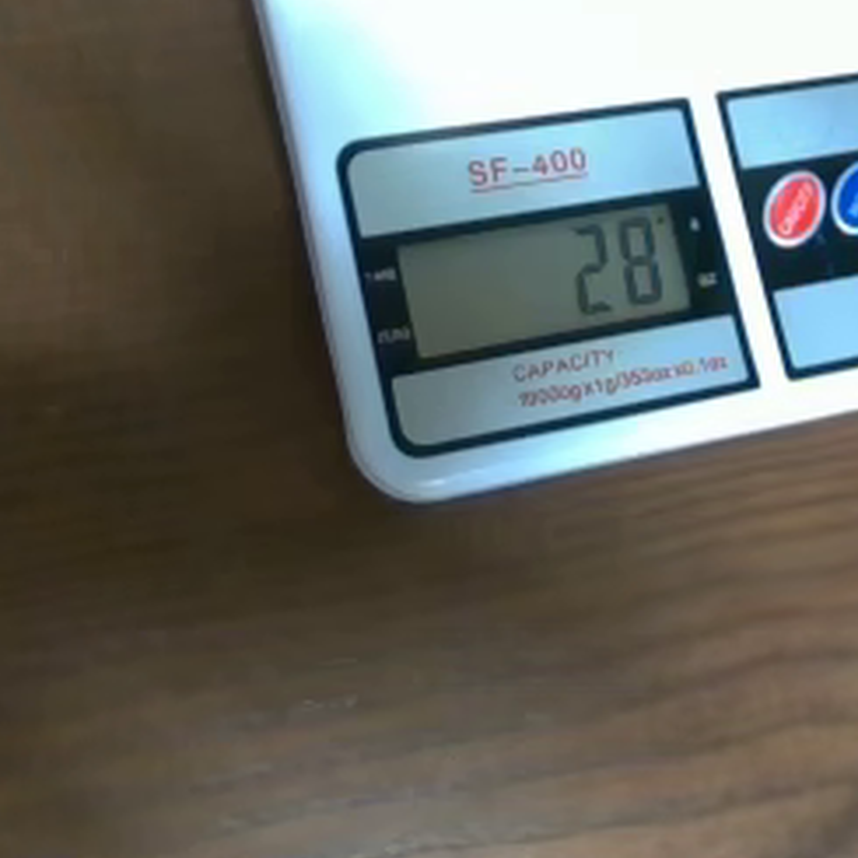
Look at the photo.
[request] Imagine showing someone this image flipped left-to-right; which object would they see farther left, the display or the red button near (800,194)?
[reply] the red button
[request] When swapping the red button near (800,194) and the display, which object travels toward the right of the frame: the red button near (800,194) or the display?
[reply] the display
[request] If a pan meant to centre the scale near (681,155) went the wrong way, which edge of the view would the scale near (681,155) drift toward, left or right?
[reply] right
